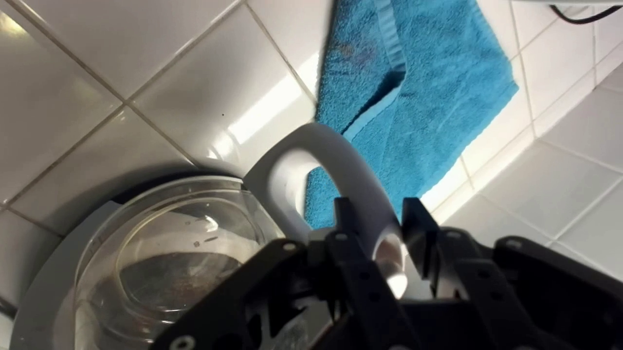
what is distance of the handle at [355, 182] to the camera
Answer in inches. 6.8
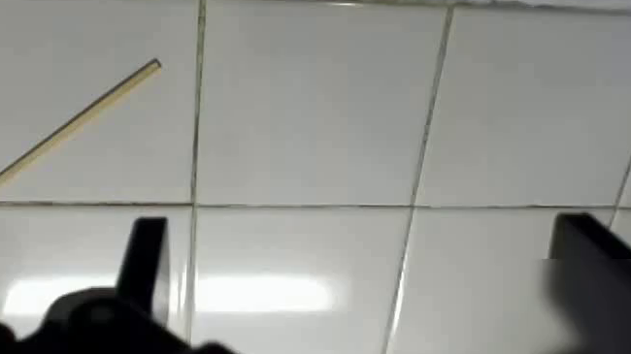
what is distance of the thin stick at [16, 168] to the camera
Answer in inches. 12.3
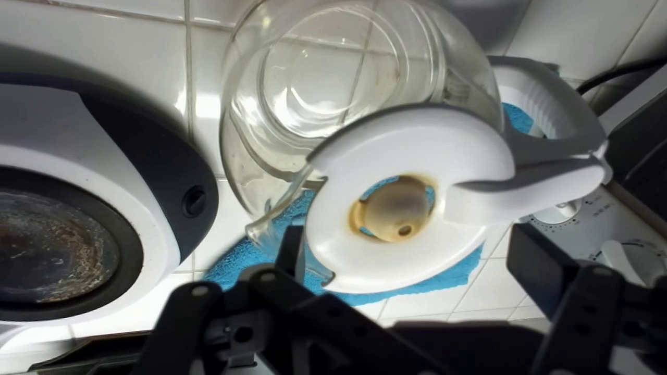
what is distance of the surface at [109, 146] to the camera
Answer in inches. 8.5
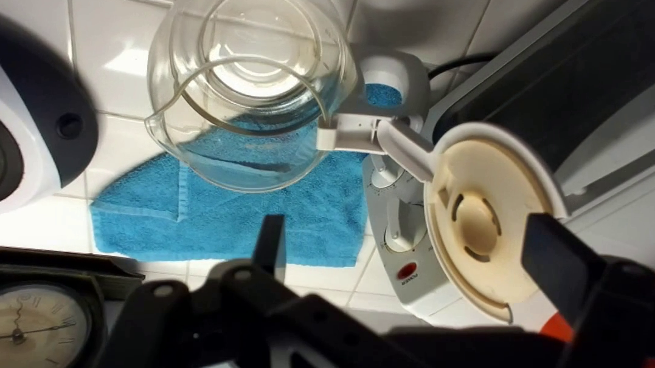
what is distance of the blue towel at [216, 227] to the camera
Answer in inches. 20.0
